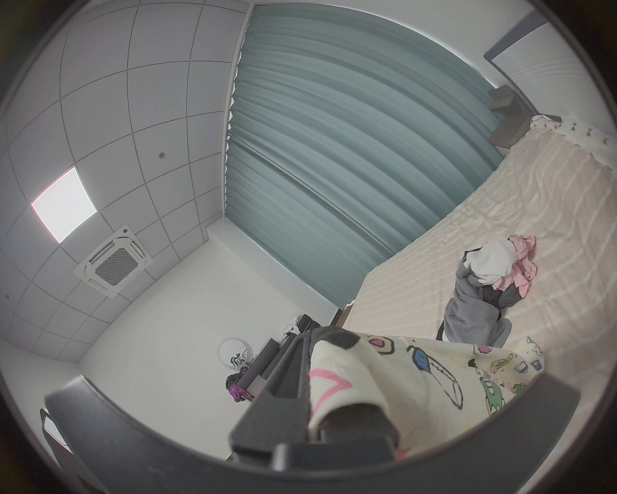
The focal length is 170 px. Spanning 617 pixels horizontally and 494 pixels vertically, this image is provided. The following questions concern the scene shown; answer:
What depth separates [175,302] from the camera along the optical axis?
2.312m

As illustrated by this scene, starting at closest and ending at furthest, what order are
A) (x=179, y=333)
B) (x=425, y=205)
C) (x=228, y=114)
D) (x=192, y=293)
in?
(x=425, y=205) < (x=228, y=114) < (x=179, y=333) < (x=192, y=293)

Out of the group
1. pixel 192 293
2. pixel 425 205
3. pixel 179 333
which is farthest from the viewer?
pixel 192 293

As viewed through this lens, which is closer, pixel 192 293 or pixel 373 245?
pixel 373 245

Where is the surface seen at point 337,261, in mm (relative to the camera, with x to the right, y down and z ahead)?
(390, 191, 2222)

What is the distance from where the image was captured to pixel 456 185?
0.996m

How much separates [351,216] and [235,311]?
2403 mm

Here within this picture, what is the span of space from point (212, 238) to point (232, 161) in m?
1.571

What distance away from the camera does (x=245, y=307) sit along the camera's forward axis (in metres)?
2.689

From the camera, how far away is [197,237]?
2.796 meters

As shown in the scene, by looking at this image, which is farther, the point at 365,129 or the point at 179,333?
the point at 179,333

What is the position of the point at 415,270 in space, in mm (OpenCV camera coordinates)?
(685, 152, 947)

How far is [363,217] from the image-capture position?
1633mm

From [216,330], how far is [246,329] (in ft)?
1.646

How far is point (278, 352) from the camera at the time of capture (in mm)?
2241

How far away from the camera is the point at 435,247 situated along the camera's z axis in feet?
2.908

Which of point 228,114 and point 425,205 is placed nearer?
point 425,205

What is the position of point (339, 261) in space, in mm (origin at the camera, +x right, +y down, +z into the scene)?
(413, 190, 2200)

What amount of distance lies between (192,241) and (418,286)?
3406 millimetres

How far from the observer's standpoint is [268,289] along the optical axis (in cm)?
287.9

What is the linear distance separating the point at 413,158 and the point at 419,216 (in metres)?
0.513

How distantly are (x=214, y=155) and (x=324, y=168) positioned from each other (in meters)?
1.650

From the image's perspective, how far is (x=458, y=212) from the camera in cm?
81.8
